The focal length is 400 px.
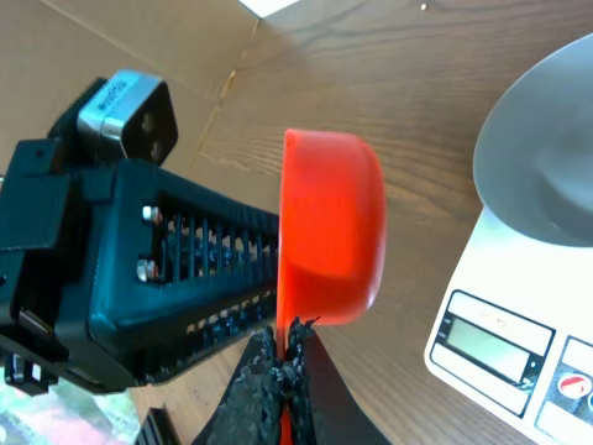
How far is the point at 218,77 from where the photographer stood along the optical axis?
890mm

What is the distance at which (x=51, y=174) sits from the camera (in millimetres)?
120

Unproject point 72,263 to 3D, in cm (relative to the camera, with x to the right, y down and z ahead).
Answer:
(-6.7, 1.2, 11.6)

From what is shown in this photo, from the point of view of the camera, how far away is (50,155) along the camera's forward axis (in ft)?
0.401

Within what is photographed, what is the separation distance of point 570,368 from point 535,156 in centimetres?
12.4

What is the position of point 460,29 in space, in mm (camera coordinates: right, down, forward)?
(165, -196, 412)

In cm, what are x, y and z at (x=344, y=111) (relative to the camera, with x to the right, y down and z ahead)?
(6.0, -14.1, 51.6)

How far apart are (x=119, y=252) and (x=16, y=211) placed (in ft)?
0.100

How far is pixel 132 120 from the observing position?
0.550ft

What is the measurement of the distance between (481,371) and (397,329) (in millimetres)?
85

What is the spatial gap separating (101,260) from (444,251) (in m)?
0.280

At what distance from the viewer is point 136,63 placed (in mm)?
797

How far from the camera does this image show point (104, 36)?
2.485 ft

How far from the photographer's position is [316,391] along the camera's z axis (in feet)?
0.218

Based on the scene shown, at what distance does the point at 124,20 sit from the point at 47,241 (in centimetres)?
82.5

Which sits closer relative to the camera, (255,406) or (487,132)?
(255,406)

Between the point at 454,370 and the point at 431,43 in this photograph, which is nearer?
the point at 454,370

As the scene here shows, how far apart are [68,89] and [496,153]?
77.8 cm

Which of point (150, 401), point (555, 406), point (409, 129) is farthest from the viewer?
point (150, 401)

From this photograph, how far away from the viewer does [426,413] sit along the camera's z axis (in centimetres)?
29.5

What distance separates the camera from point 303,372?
0.240 feet

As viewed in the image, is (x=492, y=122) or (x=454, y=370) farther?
(x=454, y=370)

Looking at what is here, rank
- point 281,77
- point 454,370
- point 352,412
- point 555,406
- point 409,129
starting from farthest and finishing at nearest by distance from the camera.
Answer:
point 281,77, point 409,129, point 454,370, point 555,406, point 352,412
